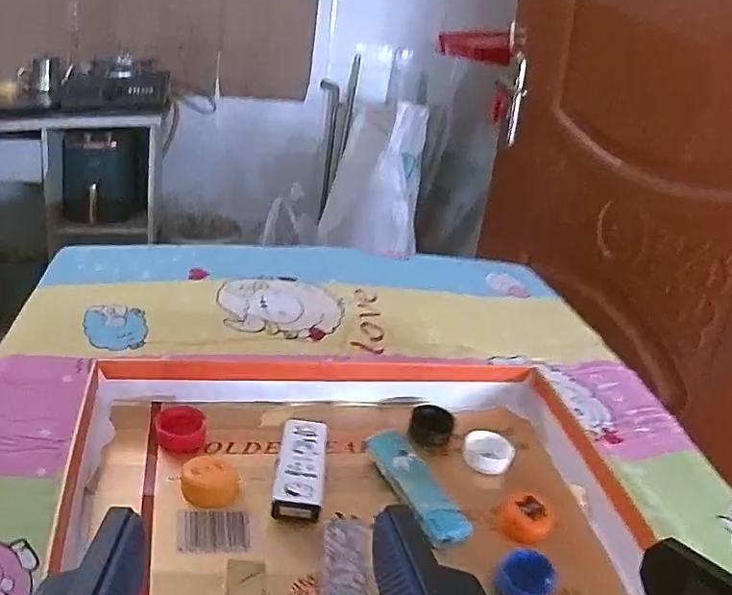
Question: What depth does the camera see the spot at (135, 505) at (centimetres)?
Answer: 26.6cm

Question: Could you estimate how far the spot at (441, 144) is from the camera (centimetres)?
Answer: 183.0cm

Question: Say the depth of the spot at (4, 164). (in centimetres)
Answer: 146.3cm

Question: With the spot at (39, 532) as zero, what's the depth of the spot at (602, 229) (centimetres)?
Answer: 65.4cm

